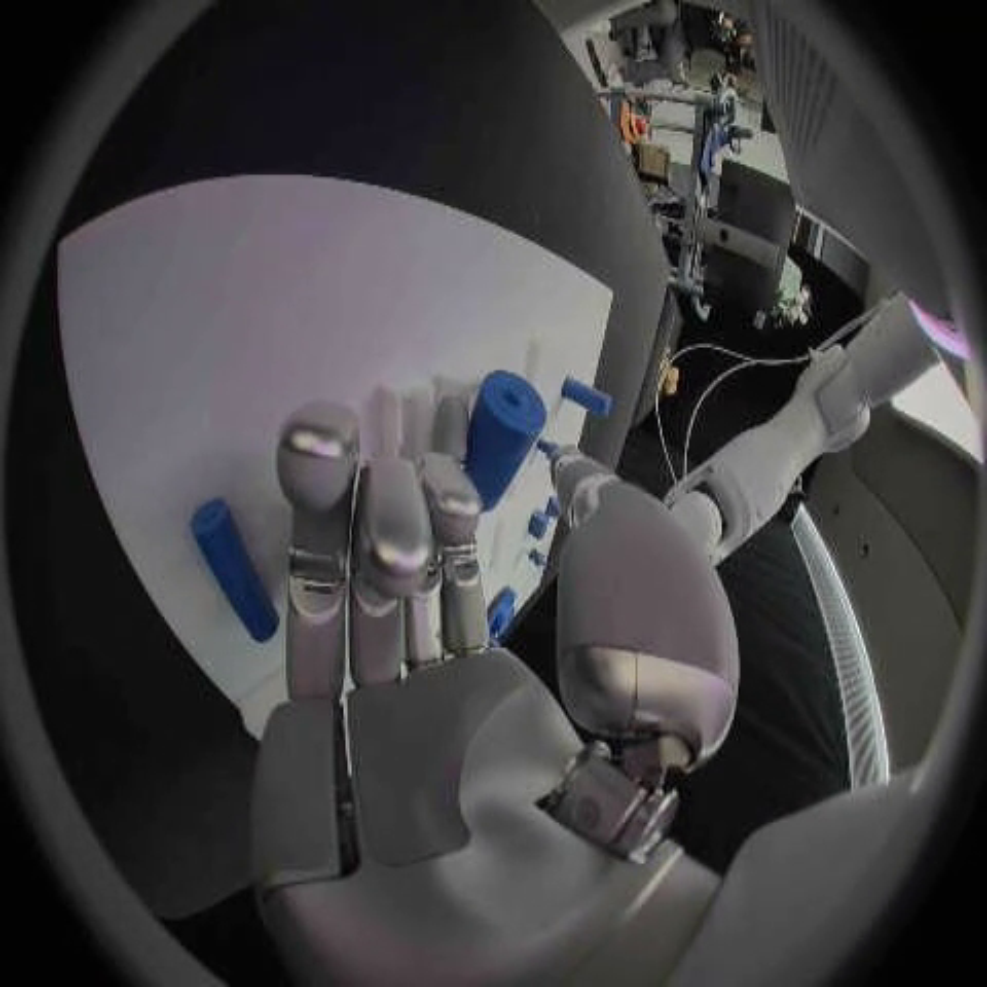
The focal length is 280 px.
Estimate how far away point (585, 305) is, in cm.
22.9
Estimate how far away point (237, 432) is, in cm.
7.2
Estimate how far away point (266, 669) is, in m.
0.107
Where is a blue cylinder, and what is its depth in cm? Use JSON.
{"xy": [502, 430], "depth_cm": 13.0}
